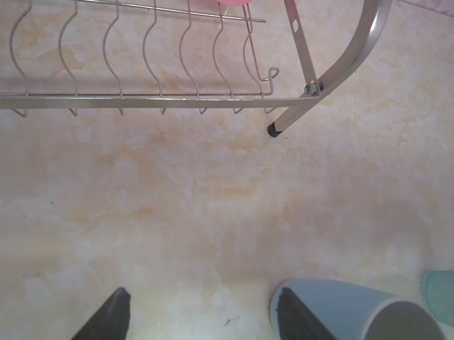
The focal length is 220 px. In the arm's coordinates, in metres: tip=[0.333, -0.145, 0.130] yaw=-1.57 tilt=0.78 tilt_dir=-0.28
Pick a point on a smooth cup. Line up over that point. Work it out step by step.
Smooth cup: at (365, 331)
Going straight down, the gripper lands at: (165, 269)
Error right in the picture ≈ 0.106 m
Error up in the picture ≈ -0.026 m
Picture right, in the arm's axes = (cos(yaw), sin(yaw)) = (cos(-1.57), sin(-1.57)) = (0.001, -1.000)
Picture up, in the arm's axes = (-sin(yaw), cos(yaw)) = (1.000, 0.001)
Move = error right × picture right + error up × picture up = 0.106 × (0.001, -1.000) + (-0.026) × (1.000, 0.001) = (-0.026, -0.106) m
Goal = tip + move = (0.333, -0.145) + (-0.026, -0.106) = (0.307, -0.251) m
Length of the move = √((-0.026)² + (-0.106)²) = 0.109 m
Lined up already (within 0.02 m)? 0.109 ≥ 0.02, so no
